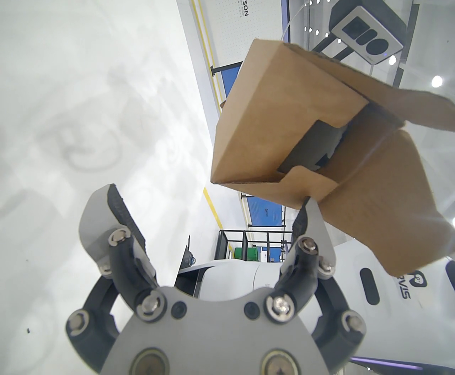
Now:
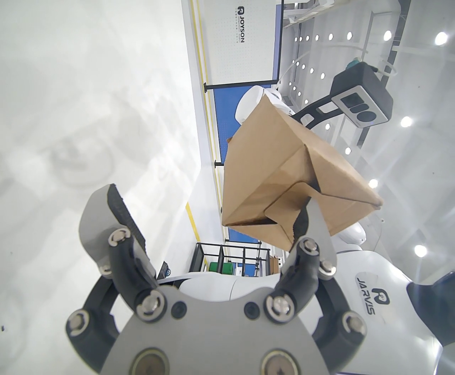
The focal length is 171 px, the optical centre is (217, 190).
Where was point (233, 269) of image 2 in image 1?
[258, 253]
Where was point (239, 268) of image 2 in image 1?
[264, 252]
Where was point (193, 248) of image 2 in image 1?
[216, 235]
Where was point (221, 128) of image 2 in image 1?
hidden
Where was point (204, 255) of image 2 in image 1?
[228, 241]
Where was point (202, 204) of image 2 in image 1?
[221, 191]
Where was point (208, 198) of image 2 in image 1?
hidden
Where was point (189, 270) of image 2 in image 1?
[215, 256]
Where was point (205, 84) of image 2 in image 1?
[212, 67]
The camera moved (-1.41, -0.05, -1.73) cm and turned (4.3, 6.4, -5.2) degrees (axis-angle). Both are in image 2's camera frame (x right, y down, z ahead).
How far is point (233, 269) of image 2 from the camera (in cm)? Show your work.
In image 1: (258, 253)
Lens distortion: small
Corrected for the turn = (258, 253) rotated by (-4.3, -6.4, 5.2) degrees = (233, 269)
Disparity in x = 233 - 233 = 0 px, too small to triangulate
Depth ≈ 295.7 cm
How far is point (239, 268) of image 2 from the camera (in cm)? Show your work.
In image 1: (264, 252)
Lens distortion: small
Corrected for the turn = (264, 252) rotated by (-4.3, -6.4, 5.2) degrees = (239, 269)
Disparity in y = 269 - 268 = 1 px, too small to triangulate
Depth ≈ 299.7 cm
